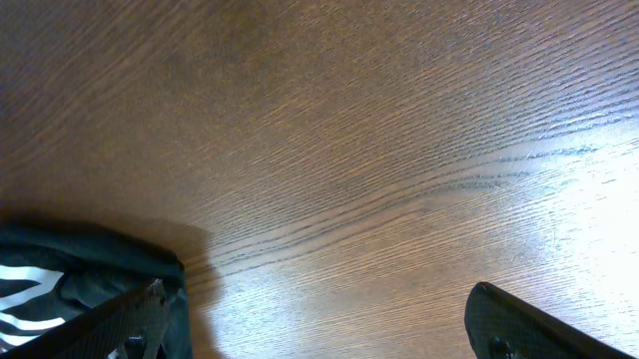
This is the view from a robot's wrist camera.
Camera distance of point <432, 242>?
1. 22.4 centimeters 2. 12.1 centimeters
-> 1. 22.4 centimeters
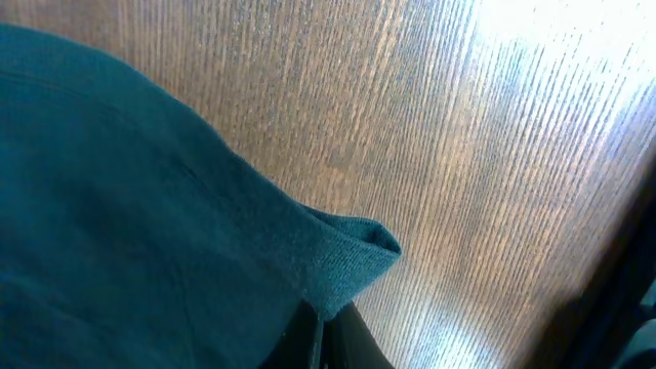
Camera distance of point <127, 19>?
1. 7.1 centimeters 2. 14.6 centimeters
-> 2. 14.6 centimeters
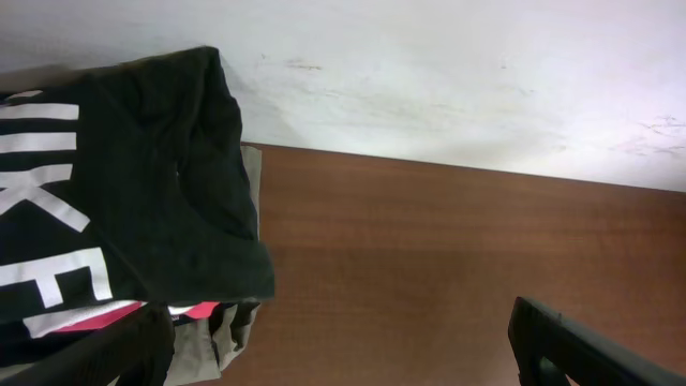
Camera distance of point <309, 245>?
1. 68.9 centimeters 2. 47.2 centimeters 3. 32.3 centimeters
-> 2. 47.2 centimeters
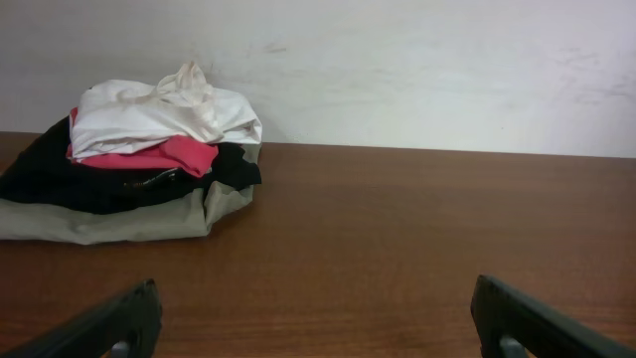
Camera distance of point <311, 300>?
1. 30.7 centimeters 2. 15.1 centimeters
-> 1. 30.7 centimeters
